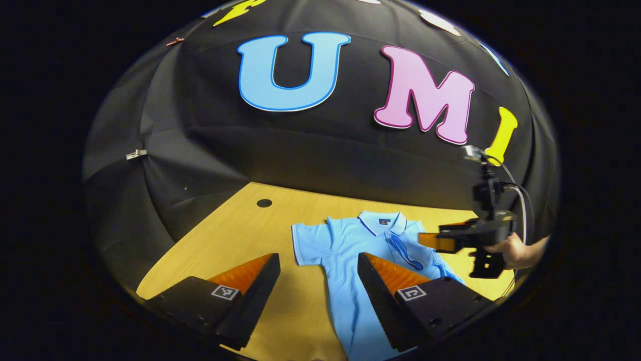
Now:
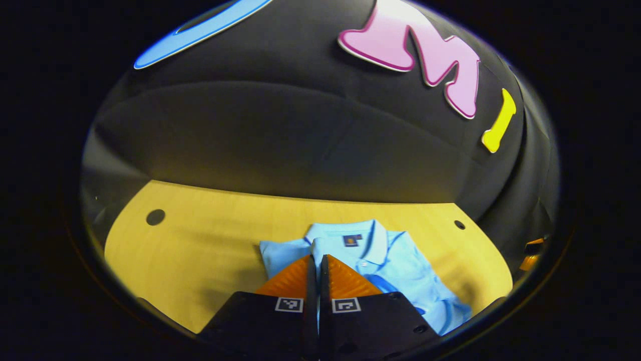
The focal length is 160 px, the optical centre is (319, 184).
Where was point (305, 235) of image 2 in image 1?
[358, 216]
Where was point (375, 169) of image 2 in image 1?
[398, 181]
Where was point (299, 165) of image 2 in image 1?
[357, 178]
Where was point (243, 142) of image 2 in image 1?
[330, 165]
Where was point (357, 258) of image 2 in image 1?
[385, 229]
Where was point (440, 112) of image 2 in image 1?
[435, 145]
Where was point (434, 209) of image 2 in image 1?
[449, 212]
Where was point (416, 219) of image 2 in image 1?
[430, 216]
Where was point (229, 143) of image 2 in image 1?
[323, 165]
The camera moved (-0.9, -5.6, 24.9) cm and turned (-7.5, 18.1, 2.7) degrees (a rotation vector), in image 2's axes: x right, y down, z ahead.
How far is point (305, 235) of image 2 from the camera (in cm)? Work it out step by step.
In image 1: (358, 216)
Lens distortion: too large to triangulate
Depth by eye ~ 26.2 cm
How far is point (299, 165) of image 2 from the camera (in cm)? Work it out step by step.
In image 1: (357, 178)
Lens distortion: small
Corrected for the turn = (357, 178) rotated by (7.5, -18.1, -2.7) degrees = (305, 156)
Parallax in y = 156 - 165 = -9 px, too small to triangulate
Depth by eye ~ 25.9 cm
